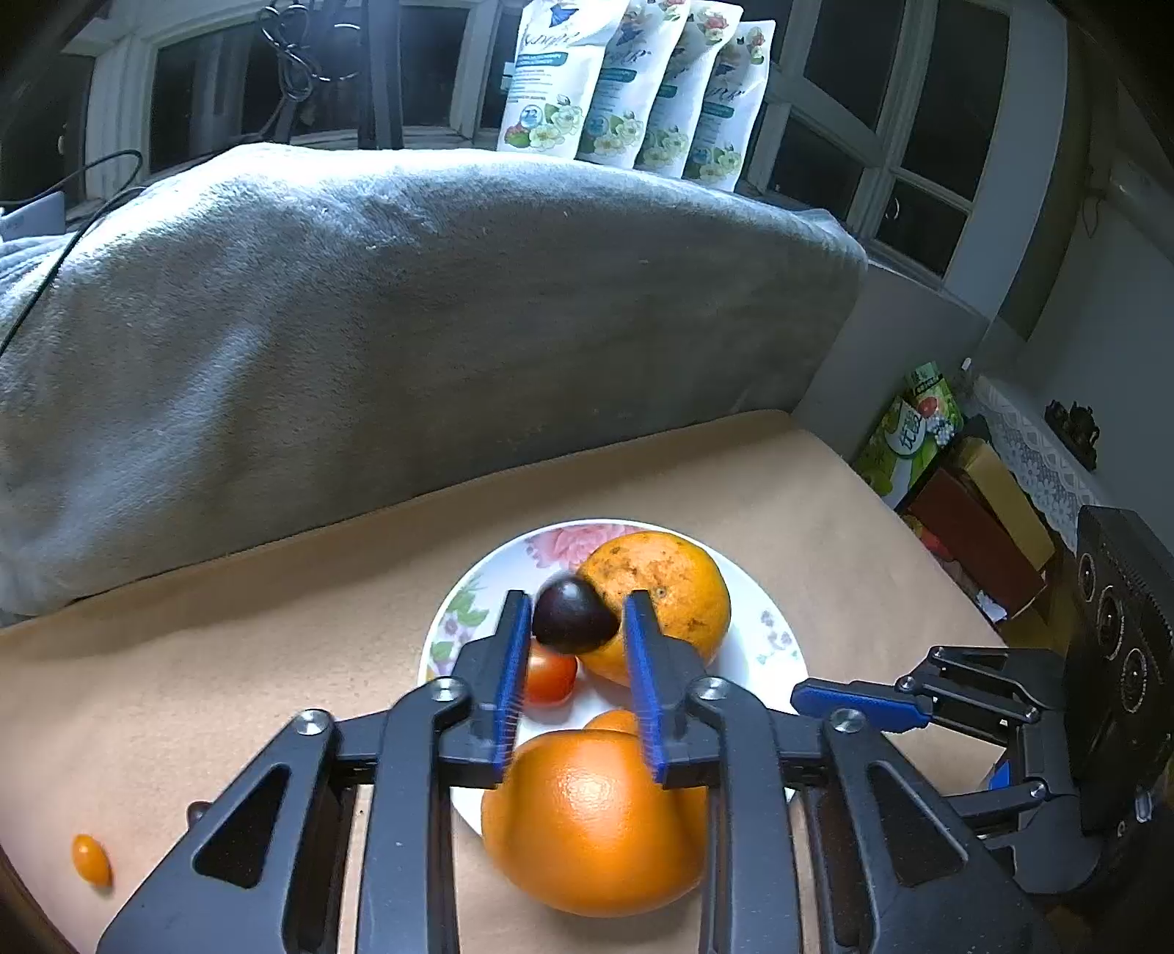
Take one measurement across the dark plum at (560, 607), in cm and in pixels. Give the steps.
Physical size ≈ 2.3 cm
Edges: (543, 584), (593, 651)
Size in pixels = sqrt((593 - 543)^2 + (651 - 584)^2) = 84 px
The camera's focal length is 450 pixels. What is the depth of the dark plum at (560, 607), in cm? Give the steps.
Depth = focal length * physical size / size in pixels = 450 * 2.3 / 84 = 12.3 cm
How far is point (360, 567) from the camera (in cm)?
21.7
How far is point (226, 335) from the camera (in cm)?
12.5
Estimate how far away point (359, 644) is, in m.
0.19
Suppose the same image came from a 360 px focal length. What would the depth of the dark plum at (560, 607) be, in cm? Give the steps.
Depth = focal length * physical size / size in pixels = 360 * 2.3 / 84 = 9.9 cm
